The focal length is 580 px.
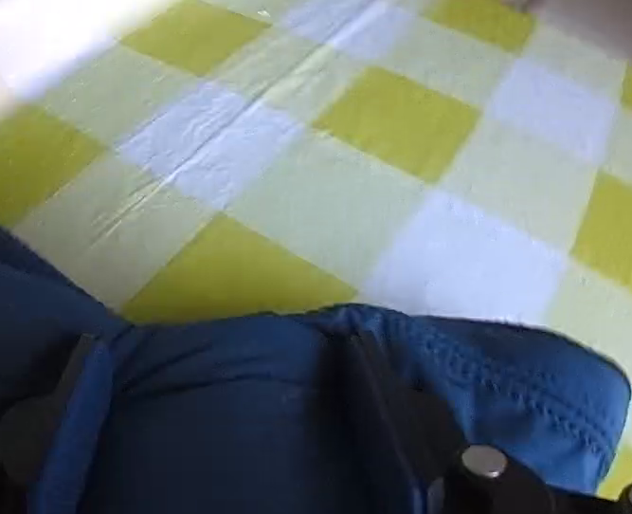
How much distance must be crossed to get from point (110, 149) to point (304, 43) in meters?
0.11

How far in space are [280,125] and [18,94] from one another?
4.80 inches

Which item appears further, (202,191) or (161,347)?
(202,191)

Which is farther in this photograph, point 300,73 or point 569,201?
point 300,73

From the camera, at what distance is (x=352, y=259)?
19.6cm

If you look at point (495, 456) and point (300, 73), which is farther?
point (300, 73)

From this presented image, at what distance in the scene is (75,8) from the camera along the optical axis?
257 mm

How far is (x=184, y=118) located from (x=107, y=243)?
7.1 centimetres

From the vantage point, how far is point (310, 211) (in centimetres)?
20.8

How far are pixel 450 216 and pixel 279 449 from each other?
0.421 feet

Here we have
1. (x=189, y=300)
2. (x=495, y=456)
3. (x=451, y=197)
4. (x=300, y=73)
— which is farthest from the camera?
(x=300, y=73)

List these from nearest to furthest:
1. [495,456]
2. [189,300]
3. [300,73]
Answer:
[495,456] < [189,300] < [300,73]

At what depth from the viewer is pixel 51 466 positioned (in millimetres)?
75

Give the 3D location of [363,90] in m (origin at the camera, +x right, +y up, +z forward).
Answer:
(0.022, 0.073, 0.252)

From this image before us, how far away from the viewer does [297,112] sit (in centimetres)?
24.0

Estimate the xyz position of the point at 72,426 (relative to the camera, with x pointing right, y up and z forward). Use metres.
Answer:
(-0.039, -0.028, 0.087)

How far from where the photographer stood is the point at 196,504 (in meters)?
0.10

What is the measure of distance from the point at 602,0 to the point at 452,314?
67.8 centimetres

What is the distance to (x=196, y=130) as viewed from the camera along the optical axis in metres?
0.23

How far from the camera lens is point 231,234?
20.0 cm

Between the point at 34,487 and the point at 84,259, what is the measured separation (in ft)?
0.41

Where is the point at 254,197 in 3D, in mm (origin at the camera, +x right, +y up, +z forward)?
(-22, 21, 210)

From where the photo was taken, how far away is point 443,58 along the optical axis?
271 mm
